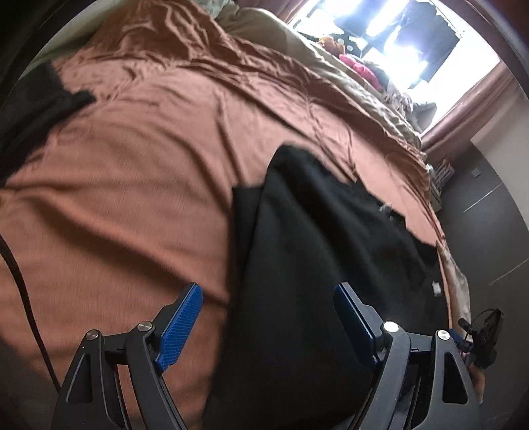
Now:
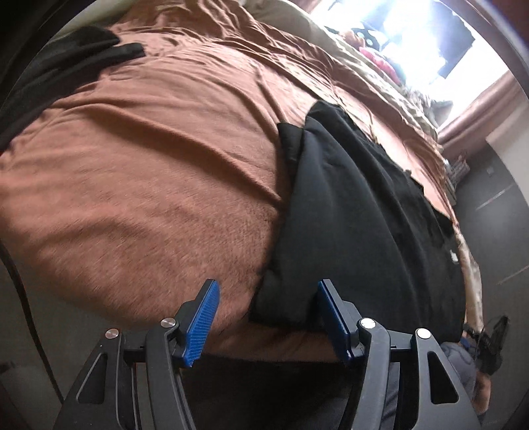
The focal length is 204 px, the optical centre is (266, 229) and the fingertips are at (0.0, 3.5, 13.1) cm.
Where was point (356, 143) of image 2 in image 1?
[324, 199]
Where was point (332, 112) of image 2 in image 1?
[296, 161]
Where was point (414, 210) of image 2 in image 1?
[390, 262]
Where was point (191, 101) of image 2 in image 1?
[133, 172]
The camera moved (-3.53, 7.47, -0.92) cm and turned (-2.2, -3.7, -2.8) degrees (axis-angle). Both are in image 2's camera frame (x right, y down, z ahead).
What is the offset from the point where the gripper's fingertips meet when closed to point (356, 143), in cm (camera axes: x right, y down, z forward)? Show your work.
Same point in image 1: (324, 199)
Lens distortion: too large to triangulate
Depth ~ 22.8 cm
Right of the camera ~ 11.8 cm
Down from the camera ~ -11.2 cm
From the fingertips = (right, down, depth) - fingertips = (11.8, -11.2, 22.8) - (0.0, 3.5, 13.1) = (11.8, -14.7, 9.7) cm
Would the fingertips close on that exact spot? no
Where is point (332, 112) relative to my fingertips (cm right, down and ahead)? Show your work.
Same point in image 1: (296, 161)
Lens distortion: too large to triangulate
Depth ~ 24.4 cm
Right of the camera ~ 9.4 cm
Down from the camera ~ -16.7 cm
From the fingertips = (right, down, depth) - fingertips = (9.4, -16.7, 24.4) - (0.0, 3.5, 13.1) = (9.4, -20.2, 11.3) cm
Would the fingertips close on that exact spot? no
